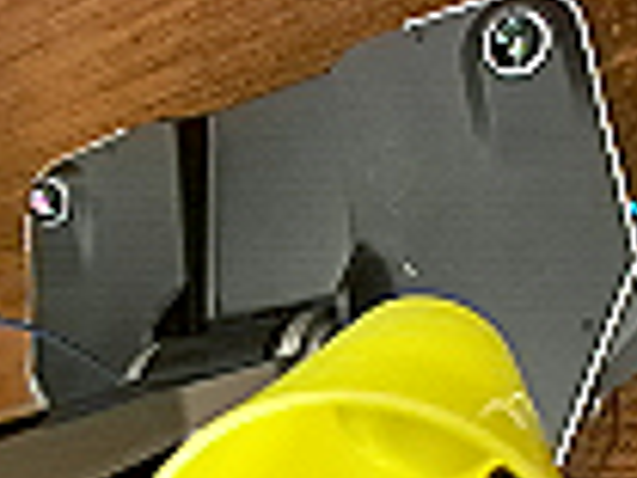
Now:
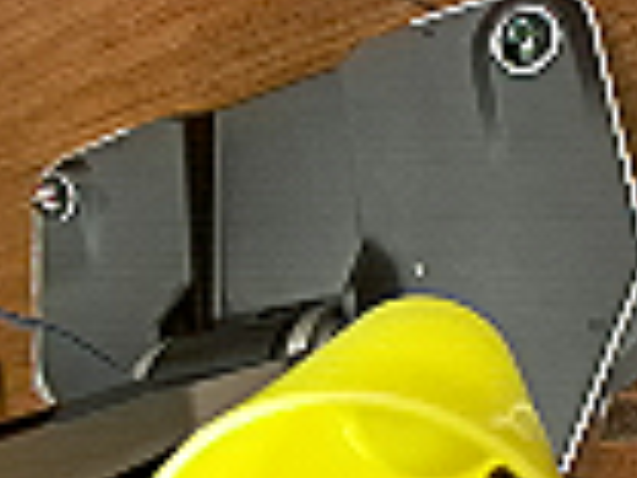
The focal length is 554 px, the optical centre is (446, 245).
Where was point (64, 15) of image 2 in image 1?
out of view
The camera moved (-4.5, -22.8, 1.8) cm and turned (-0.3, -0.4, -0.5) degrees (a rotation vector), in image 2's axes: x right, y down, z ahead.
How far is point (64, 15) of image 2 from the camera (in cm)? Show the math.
Match in image 1: out of view, so can't triangulate
Depth by eye ≈ 100.6 cm
